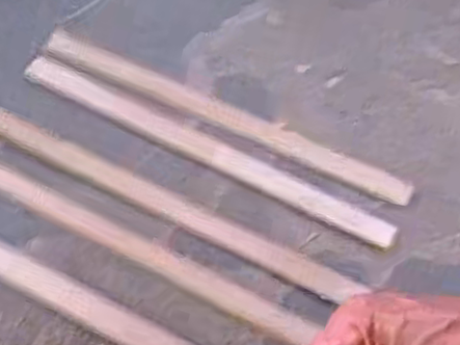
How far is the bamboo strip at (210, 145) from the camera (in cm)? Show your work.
Endpoints: (29, 66), (395, 242)
Actual size ≈ 33.7 cm
Size in the image = √((395 - 29)² + (242 - 66)²) = 406 px
Focal length ≈ 730 px
Depth = focal length · actual size / size in the image = 730 · 33.7 / 406 = 60.6 cm
